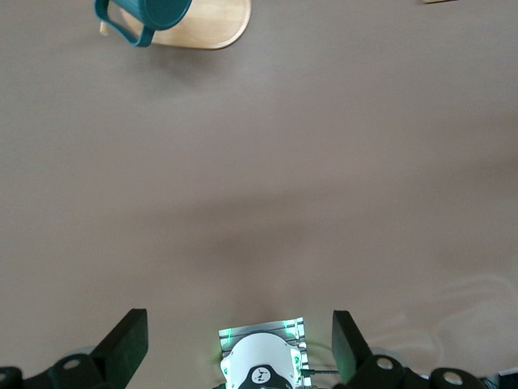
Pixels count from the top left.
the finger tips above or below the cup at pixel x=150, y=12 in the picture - below
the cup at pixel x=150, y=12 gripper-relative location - left: 10.3cm, up: 23.6cm, forward: 17.3cm
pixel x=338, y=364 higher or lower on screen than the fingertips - lower
